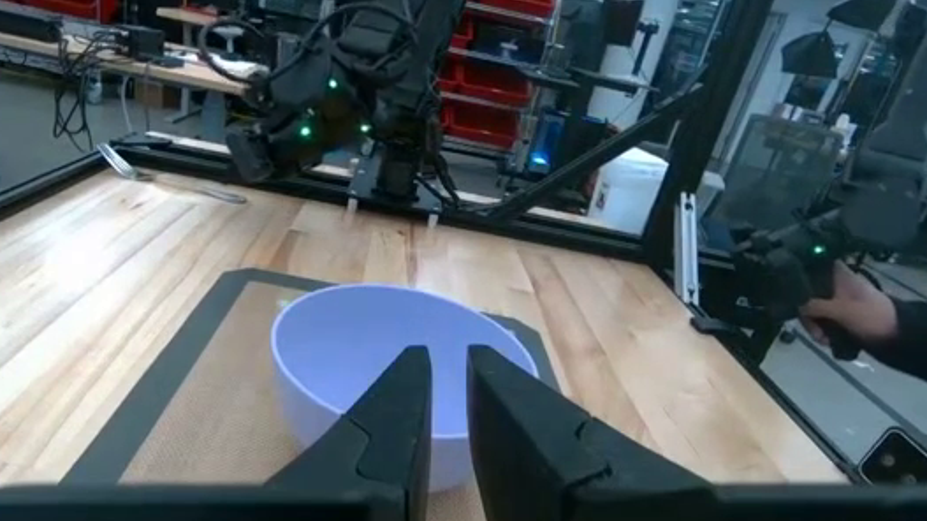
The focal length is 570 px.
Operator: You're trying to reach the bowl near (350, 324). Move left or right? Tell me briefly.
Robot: The answer is left.
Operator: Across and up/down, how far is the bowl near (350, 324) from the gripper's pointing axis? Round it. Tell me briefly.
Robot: It's 4cm left and 10cm down.
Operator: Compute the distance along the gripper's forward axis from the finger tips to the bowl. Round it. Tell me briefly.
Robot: The bowl: 24cm.
